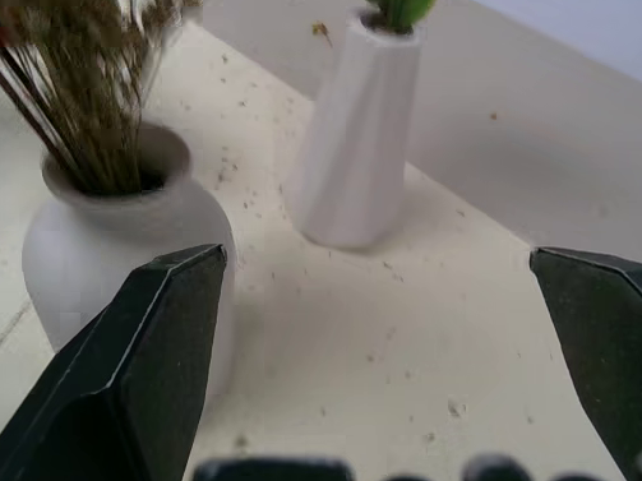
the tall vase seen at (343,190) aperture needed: 5.7 cm
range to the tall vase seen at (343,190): 30.2 cm
